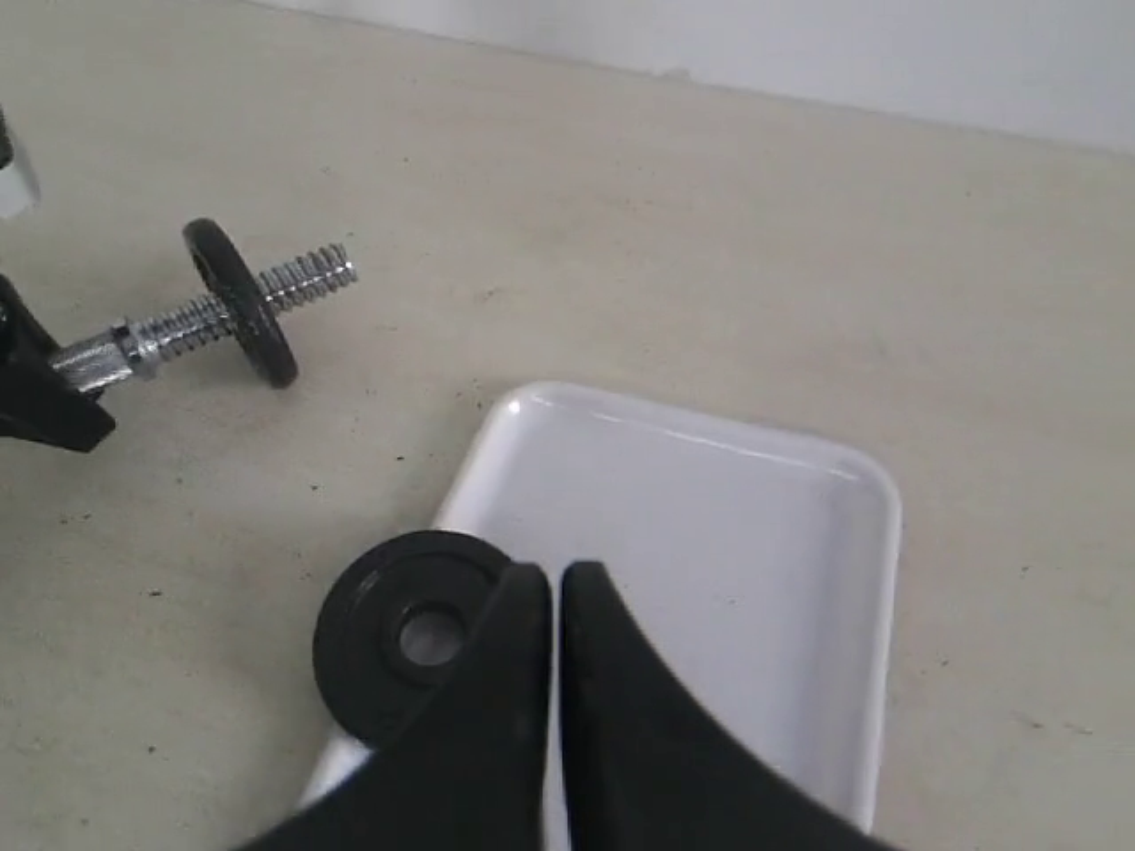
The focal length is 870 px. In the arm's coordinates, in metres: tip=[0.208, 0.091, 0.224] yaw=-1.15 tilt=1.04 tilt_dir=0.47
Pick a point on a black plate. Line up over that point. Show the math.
Black plate: at (366, 649)
Going straight down, the gripper lands: below the image
Error right in the image ~ -0.090 m
Error up in the image ~ 0.086 m
Image right, in the arm's axes = (cos(yaw), sin(yaw)) = (cos(-1.15), sin(-1.15)) = (0.408, -0.913)
Image up, in the arm's axes = (-sin(yaw), cos(yaw)) = (0.913, 0.408)
Move = error right * image right + error up * image up = -0.090 * (0.408, -0.913) + 0.086 * (0.913, 0.408) = (0.042, 0.117) m
New position = tip + move = (0.208, 0.091) + (0.042, 0.117) = (0.250, 0.208) m
Distance to move = sqrt(0.042**2 + 0.117**2) = 0.124 m
Already lined up (within 0.02 m)? 0.124 >= 0.02, so no
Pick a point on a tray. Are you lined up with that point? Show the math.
Tray: at (712, 550)
Going straight down, the gripper lands: below the image
Error right in the image ~ 0.054 m
Error up in the image ~ 0.140 m
Image right, in the arm's axes = (cos(yaw), sin(yaw)) = (cos(-1.15), sin(-1.15)) = (0.408, -0.913)
Image up, in the arm's axes = (-sin(yaw), cos(yaw)) = (0.913, 0.408)
Move = error right * image right + error up * image up = 0.054 * (0.408, -0.913) + 0.140 * (0.913, 0.408) = (0.150, 0.008) m
New position = tip + move = (0.208, 0.091) + (0.150, 0.008) = (0.358, 0.099) m
Distance to move = sqrt(0.150**2 + 0.008**2) = 0.150 m
Lined up (within 0.02 m)? 0.150 >= 0.02, so no
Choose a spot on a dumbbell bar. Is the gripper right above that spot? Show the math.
Dumbbell bar: at (314, 277)
Going straight down, the gripper lands: below the image
Error right in the image ~ -0.132 m
Error up in the image ~ 0.262 m
Image right, in the arm's axes = (cos(yaw), sin(yaw)) = (cos(-1.15), sin(-1.15)) = (0.408, -0.913)
Image up, in the arm's axes = (-sin(yaw), cos(yaw)) = (0.913, 0.408)
Move = error right * image right + error up * image up = -0.132 * (0.408, -0.913) + 0.262 * (0.913, 0.408) = (0.185, 0.227) m
New position = tip + move = (0.208, 0.091) + (0.185, 0.227) = (0.393, 0.318) m
Distance to move = sqrt(0.185**2 + 0.227**2) = 0.293 m
Lined up (within 0.02 m)? 0.293 >= 0.02, so no
